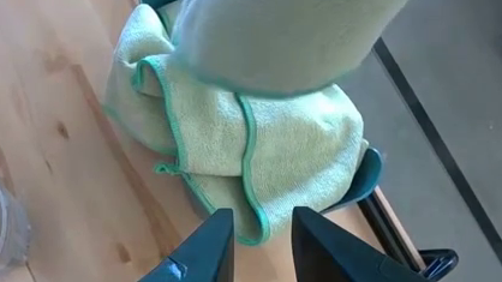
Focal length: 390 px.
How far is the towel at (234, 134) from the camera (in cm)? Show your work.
Actual span: about 22.0 cm
Edge pixels: (112, 70), (343, 192)
Apparent span = sqrt((343 - 112)^2 + (192 - 70)^2) = 261 px
Depth = focal length * actual span / apparent span = 390 * 22.0 / 261 = 32.9 cm
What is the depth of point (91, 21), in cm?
46.2
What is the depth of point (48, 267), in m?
0.376
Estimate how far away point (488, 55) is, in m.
1.986
